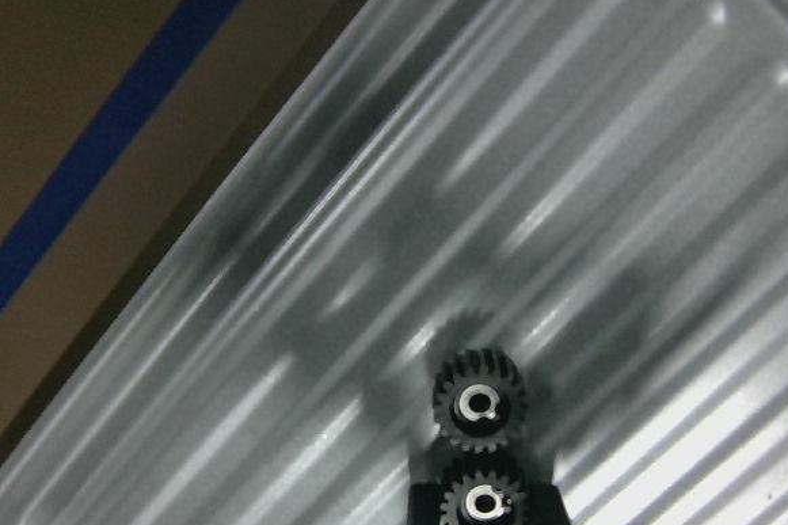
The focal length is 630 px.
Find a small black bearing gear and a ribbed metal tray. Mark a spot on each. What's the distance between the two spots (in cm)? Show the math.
Small black bearing gear: pixel (478, 400), depth ≈ 14.0 cm
Ribbed metal tray: pixel (594, 175), depth ≈ 13.7 cm
Offset in the image plane ≈ 5.5 cm
Depth offset = 14.0 - 13.7 = 0.3 cm
Straight-line distance = sqrt(offset in the image plane^2 + depth offset^2) = sqrt(5.5^2 + 0.3^2) = 5.5 cm
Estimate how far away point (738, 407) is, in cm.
14.6
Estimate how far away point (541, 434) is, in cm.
15.1
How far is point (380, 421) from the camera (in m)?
0.153
